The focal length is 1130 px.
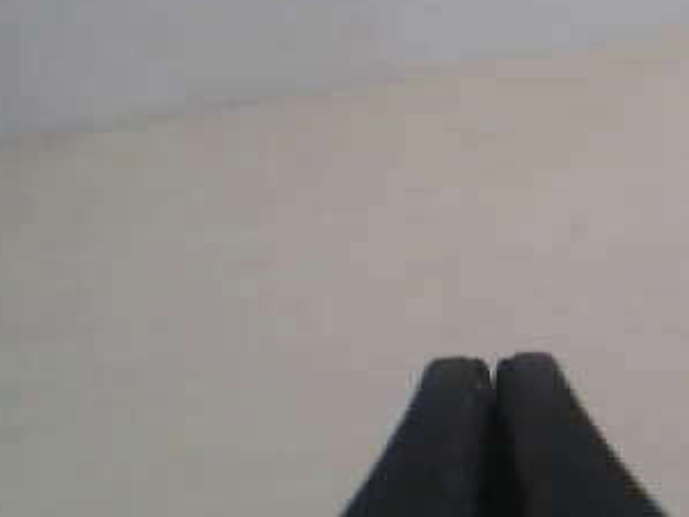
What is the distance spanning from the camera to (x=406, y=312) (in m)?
0.495

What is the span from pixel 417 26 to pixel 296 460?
342 mm

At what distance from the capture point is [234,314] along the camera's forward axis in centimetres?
52.4

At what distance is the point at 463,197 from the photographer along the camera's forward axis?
0.561 m

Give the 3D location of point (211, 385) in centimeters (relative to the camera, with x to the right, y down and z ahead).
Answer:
(-5.4, 5.1, 48.6)

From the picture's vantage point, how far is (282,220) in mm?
582

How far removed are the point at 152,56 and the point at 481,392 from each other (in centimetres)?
64.3

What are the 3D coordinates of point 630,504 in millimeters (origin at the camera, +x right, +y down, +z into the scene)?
(22, 19, 87)

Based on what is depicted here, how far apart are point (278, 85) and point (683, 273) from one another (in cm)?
33.7

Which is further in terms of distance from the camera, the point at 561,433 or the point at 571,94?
the point at 571,94

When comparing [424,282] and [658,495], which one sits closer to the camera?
[658,495]

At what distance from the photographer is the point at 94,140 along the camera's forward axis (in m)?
0.711

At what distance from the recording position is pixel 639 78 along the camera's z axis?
62.3 centimetres

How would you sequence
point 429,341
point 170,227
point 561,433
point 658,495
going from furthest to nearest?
1. point 170,227
2. point 429,341
3. point 658,495
4. point 561,433

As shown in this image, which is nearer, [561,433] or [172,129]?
[561,433]

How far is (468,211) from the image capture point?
54.8 cm

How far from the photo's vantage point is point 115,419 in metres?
0.482

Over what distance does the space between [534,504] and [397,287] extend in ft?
1.385

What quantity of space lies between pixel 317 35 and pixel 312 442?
0.334 m

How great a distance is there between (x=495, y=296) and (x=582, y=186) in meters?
0.090

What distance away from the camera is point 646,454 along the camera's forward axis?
394mm

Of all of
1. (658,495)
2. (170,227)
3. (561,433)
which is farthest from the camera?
(170,227)

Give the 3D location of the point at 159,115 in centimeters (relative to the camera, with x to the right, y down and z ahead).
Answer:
(-11.9, -9.3, 74.0)
